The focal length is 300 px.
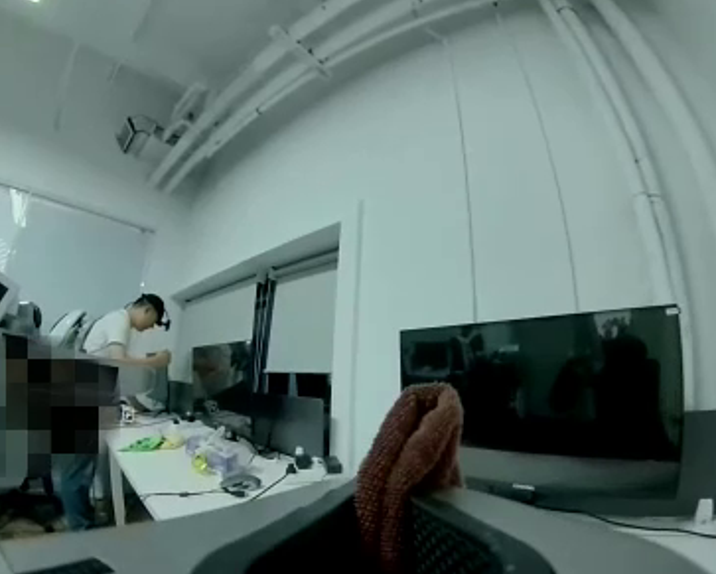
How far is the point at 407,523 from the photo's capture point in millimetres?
74

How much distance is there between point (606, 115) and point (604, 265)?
18.70 inches

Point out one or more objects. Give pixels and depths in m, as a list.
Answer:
- cloth (415, 450): 0.085 m
- monitor (551, 383): 0.489 m

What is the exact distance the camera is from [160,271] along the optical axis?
8.462 ft

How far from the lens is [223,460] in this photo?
0.791 meters

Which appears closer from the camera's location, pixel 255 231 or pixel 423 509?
pixel 423 509

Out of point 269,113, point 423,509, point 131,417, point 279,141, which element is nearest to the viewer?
point 423,509

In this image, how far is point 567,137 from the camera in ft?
2.748

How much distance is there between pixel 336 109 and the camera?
170.3cm

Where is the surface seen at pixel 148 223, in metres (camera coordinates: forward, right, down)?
(2.548, -1.956, -0.635)

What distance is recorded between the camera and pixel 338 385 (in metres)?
1.093

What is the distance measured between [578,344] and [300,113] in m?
2.142

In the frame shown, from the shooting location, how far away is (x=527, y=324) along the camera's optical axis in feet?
1.795

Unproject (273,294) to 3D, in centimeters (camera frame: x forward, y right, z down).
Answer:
(184.2, -52.8, 4.3)

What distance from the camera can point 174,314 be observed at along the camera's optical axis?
2610mm

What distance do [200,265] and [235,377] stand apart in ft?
4.950

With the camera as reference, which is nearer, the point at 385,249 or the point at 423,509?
the point at 423,509

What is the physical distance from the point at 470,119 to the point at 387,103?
518 mm
